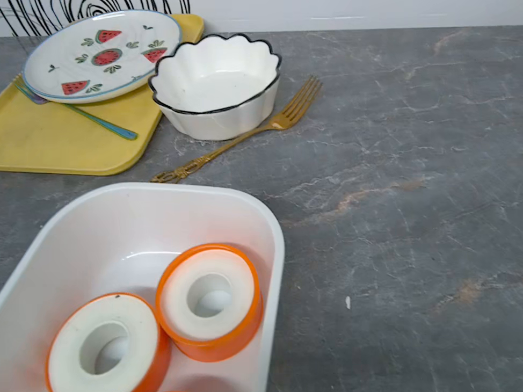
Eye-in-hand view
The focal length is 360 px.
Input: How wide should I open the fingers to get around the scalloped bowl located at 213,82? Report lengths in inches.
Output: 5.3 inches
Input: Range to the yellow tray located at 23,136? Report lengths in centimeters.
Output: 41.1 centimeters
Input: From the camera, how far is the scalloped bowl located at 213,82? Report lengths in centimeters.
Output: 42.6 centimeters
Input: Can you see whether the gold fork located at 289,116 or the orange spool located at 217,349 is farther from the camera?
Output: the gold fork
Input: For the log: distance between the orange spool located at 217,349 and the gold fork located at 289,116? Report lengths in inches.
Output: 9.7 inches
